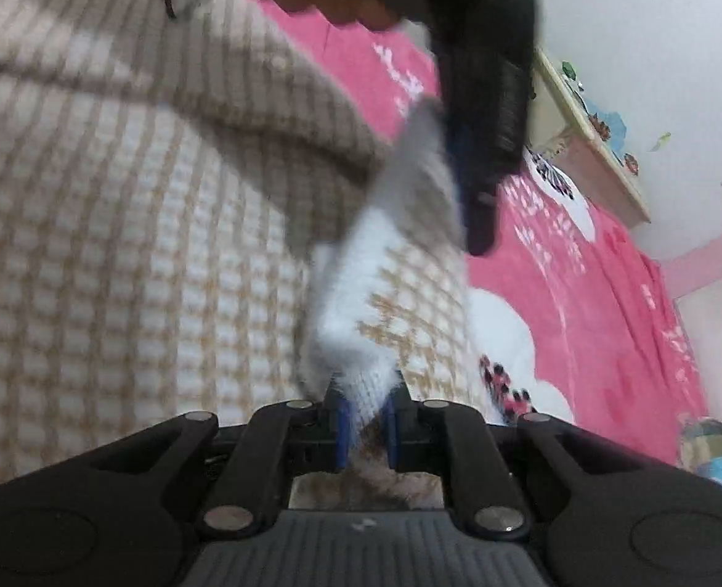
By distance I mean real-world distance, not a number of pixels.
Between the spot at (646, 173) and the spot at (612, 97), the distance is 309 millimetres.
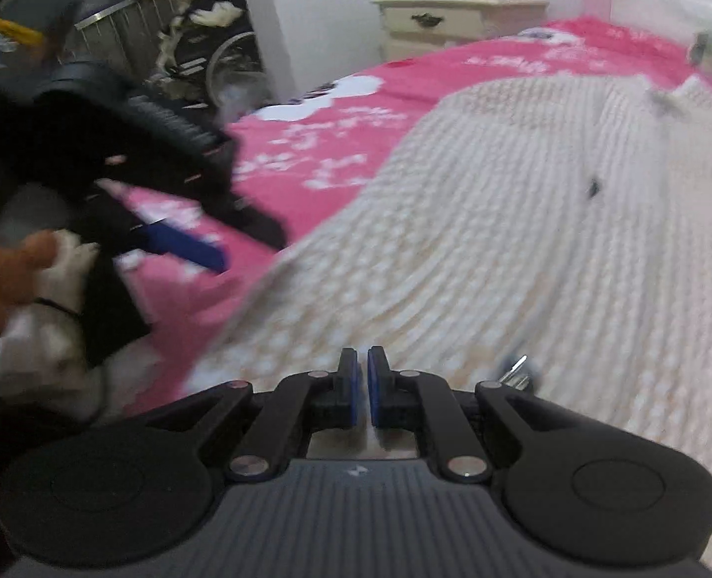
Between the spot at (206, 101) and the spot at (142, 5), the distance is 1460 millimetres.
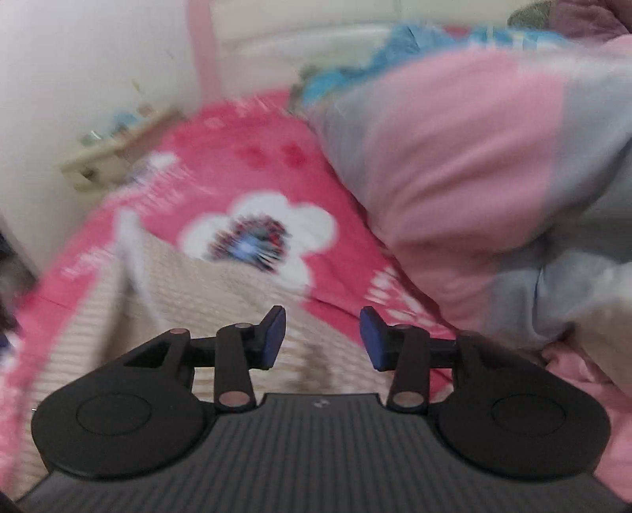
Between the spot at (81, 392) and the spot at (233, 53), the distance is 1089 millimetres.
